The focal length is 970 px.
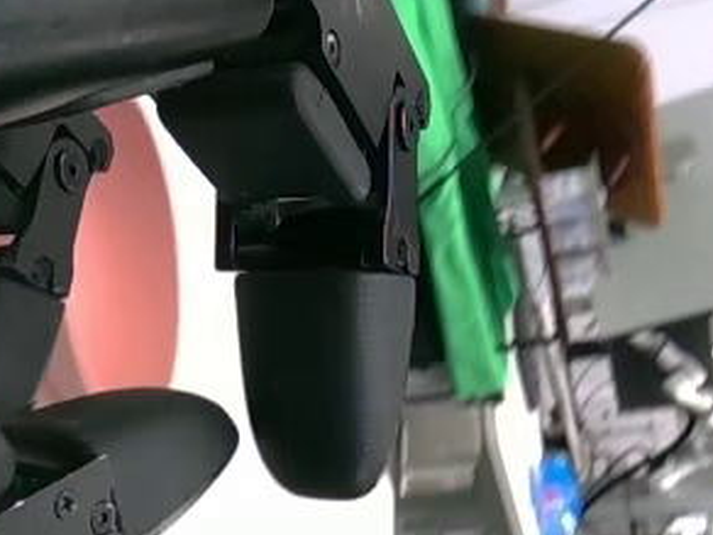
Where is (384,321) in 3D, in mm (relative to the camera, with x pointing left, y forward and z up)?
(-4, 132, -7)

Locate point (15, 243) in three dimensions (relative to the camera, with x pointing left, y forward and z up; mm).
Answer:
(43, 119, 3)

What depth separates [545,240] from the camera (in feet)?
3.824

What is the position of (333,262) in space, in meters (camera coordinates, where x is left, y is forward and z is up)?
(0.003, 0.132, 0.001)

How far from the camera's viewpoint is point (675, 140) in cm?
173.4

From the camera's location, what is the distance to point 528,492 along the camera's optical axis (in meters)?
1.536

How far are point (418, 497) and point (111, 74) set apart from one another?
1.686 meters

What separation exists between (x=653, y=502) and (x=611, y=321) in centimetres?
140.1

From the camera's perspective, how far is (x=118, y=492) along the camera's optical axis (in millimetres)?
106

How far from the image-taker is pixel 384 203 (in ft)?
0.429

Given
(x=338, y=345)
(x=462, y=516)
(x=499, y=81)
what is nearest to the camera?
(x=338, y=345)

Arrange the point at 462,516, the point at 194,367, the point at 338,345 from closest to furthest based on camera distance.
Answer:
the point at 338,345 → the point at 194,367 → the point at 462,516

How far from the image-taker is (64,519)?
97mm

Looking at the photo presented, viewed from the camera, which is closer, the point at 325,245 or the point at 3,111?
the point at 3,111

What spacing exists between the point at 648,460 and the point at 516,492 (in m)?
1.522

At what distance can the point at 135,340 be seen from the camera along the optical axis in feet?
1.208

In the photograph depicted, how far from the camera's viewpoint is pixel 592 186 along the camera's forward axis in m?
1.123

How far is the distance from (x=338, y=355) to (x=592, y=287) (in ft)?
3.737

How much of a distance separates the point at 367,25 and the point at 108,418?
2.33 inches

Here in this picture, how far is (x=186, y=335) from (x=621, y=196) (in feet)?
2.675

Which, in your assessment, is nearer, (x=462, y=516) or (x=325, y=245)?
(x=325, y=245)

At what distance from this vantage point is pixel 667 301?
1.541 m

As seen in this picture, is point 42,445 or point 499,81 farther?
point 499,81
